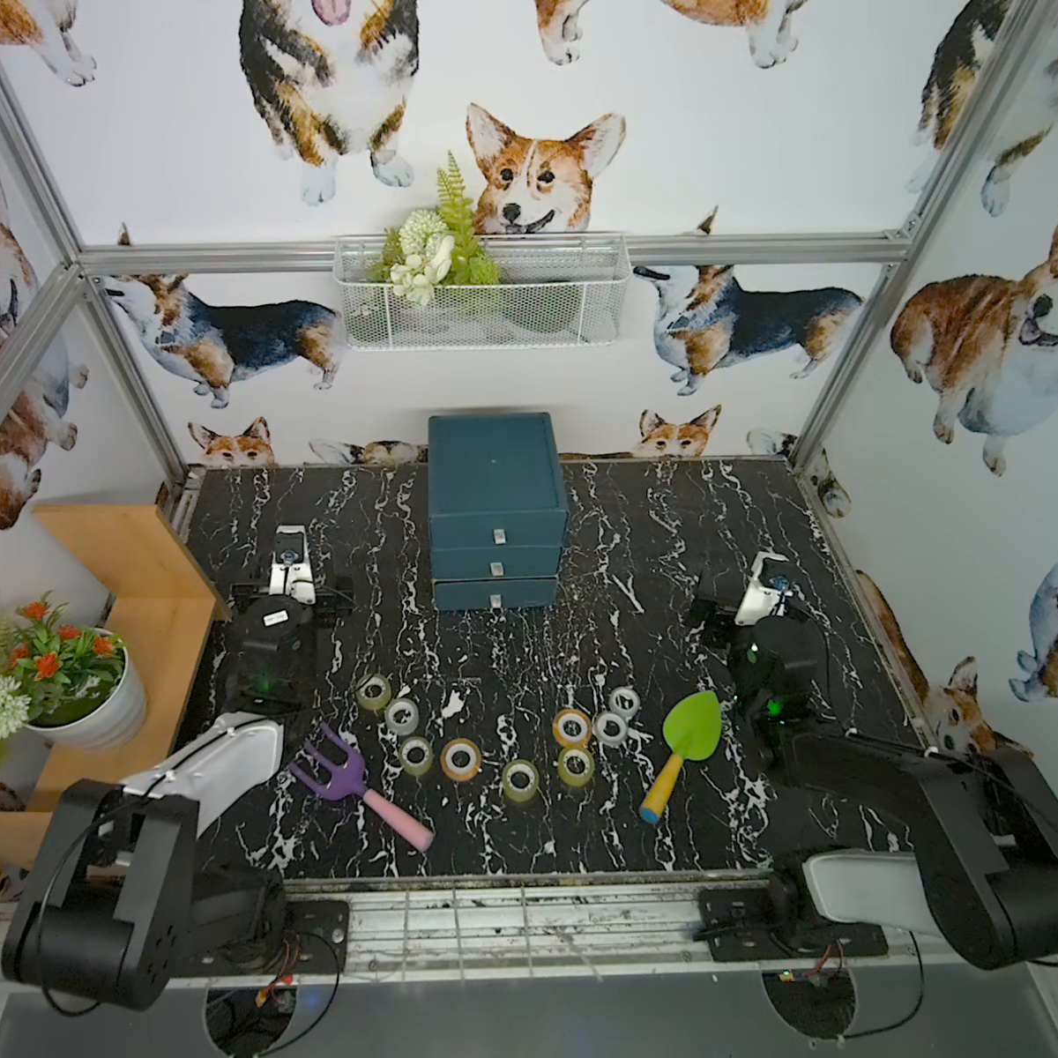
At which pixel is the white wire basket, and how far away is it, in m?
(552, 292), 0.862 m
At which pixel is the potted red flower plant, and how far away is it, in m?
(81, 689), 0.767 m
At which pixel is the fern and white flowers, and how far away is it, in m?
(426, 250), 0.806 m
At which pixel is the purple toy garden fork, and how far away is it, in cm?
(346, 779), 86.7 cm
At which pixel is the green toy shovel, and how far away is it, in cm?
(692, 730), 91.4 cm
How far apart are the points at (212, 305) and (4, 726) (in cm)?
64.8
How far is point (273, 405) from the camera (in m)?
1.16
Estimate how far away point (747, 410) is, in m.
1.20
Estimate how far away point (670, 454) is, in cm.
128.0
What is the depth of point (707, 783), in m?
0.86
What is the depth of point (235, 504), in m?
1.18
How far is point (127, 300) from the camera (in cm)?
100.3
